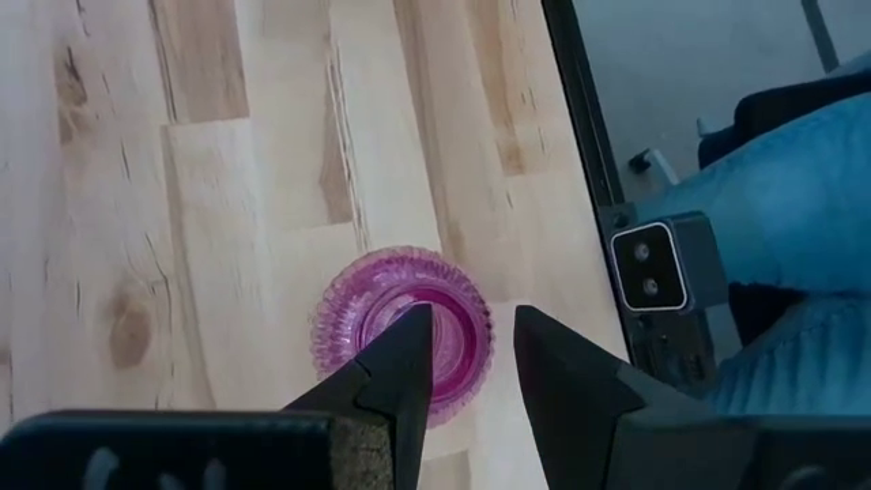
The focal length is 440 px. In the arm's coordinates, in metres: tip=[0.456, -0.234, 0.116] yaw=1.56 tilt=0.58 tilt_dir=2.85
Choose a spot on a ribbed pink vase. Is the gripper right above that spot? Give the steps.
Ribbed pink vase: at (398, 278)
Going straight down, the gripper lands at: (455, 328)
Error right in the image ~ -0.017 m
Error up in the image ~ 0.017 m
Image right, in the arm's axes = (cos(yaw), sin(yaw)) = (cos(1.56), sin(1.56)) = (0.011, 1.000)
Image up, in the arm's axes = (-sin(yaw), cos(yaw)) = (-1.000, 0.011)
Move = error right * image right + error up * image up = -0.017 * (0.011, 1.000) + 0.017 * (-1.000, 0.011) = (-0.017, -0.017) m
Goal = tip + move = (0.456, -0.234) + (-0.017, -0.017) = (0.439, -0.251) m
Distance to move = sqrt((-0.017)**2 + (-0.017)**2) = 0.024 m
Lined up (within 0.02 m)? 0.024 >= 0.02, so no
